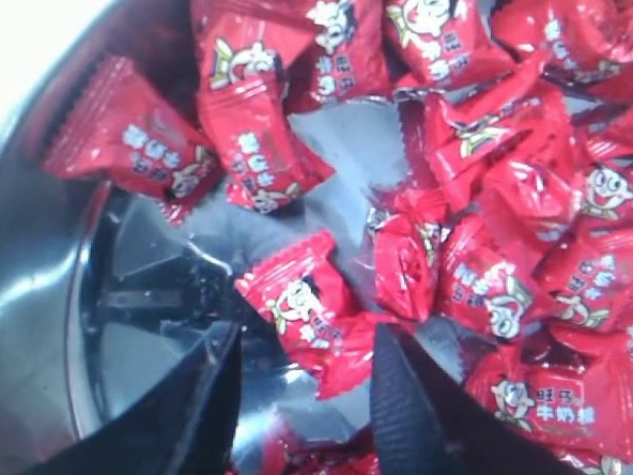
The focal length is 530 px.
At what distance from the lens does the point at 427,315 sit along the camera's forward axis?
0.420 ft

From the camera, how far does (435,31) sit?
0.120m

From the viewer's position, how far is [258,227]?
0.144 metres

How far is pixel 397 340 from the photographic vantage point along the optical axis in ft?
0.349

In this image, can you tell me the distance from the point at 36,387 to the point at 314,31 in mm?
106

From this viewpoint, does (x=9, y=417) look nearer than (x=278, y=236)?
Yes

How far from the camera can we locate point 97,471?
6.4 cm

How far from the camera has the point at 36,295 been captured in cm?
12.4

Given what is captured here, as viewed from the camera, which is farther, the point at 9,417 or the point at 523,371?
the point at 523,371

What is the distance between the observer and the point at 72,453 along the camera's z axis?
68mm

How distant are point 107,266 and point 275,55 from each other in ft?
0.230

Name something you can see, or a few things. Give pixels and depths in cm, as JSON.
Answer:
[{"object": "red candies", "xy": [298, 307], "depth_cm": 13.7}]

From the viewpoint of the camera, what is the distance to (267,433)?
153mm

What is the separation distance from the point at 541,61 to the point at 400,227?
5.3 cm

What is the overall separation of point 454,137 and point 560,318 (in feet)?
0.177

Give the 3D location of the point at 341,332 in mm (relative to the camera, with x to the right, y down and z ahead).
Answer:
(6, 24, 137)

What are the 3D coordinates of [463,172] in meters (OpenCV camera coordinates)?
(0.037, -0.016, 0.133)
